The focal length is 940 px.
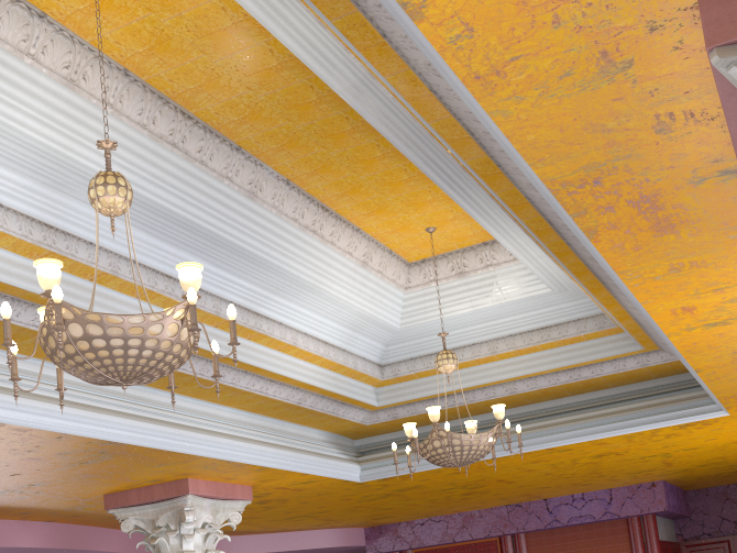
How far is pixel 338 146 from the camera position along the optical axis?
6838 mm

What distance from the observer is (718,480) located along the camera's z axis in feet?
46.7

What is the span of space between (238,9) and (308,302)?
10.6ft

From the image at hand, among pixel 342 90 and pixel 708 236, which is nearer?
pixel 708 236

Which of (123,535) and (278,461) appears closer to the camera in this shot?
(278,461)

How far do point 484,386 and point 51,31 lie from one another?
5.45 m

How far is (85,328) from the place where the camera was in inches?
158

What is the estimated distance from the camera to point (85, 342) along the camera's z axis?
4037mm

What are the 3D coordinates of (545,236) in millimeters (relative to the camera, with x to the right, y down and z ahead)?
(1083, -235, 5893)

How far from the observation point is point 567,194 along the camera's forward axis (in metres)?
3.74

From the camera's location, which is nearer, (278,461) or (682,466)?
(278,461)

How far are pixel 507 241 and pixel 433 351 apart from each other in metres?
2.33

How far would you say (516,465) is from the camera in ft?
34.0

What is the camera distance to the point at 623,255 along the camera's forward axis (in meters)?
4.43

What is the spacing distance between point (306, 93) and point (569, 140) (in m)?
3.11

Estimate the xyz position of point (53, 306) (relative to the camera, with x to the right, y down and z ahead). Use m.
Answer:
(-1.29, 0.13, 4.00)

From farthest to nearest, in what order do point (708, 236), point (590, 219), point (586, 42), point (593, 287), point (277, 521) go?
point (277, 521)
point (593, 287)
point (708, 236)
point (590, 219)
point (586, 42)

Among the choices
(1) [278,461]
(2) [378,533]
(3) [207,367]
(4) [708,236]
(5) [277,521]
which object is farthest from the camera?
(2) [378,533]

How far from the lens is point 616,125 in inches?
129

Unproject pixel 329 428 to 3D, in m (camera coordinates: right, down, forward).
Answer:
(-0.43, 1.62, 10.08)

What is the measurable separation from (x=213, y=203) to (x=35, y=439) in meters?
2.08

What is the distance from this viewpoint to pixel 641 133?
3344 mm

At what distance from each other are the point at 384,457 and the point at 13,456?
13.8ft
